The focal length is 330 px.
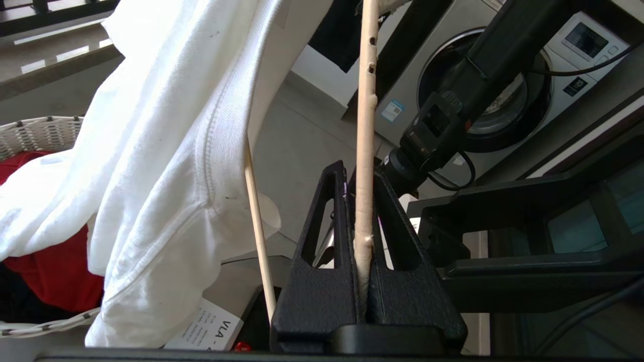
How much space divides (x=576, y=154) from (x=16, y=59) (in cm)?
180.8

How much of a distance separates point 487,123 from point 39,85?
150.7 cm

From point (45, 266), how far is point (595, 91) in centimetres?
173.9

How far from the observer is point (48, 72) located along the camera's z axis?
30.22 inches

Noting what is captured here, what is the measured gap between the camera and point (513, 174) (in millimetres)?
1515

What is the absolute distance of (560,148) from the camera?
137.0 cm

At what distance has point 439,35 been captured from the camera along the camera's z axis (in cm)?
128.8

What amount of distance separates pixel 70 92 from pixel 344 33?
740mm

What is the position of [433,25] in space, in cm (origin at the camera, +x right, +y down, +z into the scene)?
(44.0, -63.4, 128.8)

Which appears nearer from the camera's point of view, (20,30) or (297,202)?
(20,30)

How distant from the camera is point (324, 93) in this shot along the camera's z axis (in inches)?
64.46

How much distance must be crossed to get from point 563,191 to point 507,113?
1284 millimetres

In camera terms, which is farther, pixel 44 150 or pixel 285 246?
pixel 285 246

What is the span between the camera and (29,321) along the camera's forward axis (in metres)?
0.488

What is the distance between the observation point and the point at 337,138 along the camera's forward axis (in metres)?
1.564

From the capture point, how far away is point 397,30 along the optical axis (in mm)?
1329

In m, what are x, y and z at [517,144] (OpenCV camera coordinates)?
(0.825, -0.174, 1.374)

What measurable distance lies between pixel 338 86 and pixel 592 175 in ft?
4.670

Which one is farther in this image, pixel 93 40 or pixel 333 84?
pixel 333 84

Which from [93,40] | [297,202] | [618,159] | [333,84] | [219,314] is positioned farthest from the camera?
[333,84]

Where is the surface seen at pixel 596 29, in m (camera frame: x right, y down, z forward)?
(0.971, -0.552, 1.149)

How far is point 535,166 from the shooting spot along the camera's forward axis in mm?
1450

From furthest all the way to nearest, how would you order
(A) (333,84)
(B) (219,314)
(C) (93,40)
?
1. (A) (333,84)
2. (C) (93,40)
3. (B) (219,314)
